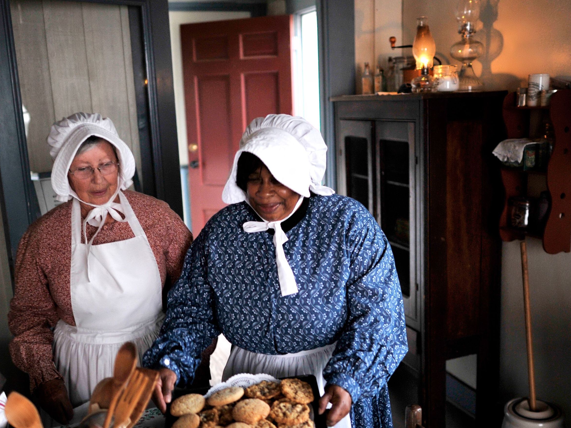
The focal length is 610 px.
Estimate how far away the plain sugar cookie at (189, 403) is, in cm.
138.2
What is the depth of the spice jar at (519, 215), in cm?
268.8
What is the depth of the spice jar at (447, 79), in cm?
285.5
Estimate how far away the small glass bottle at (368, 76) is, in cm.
344.5
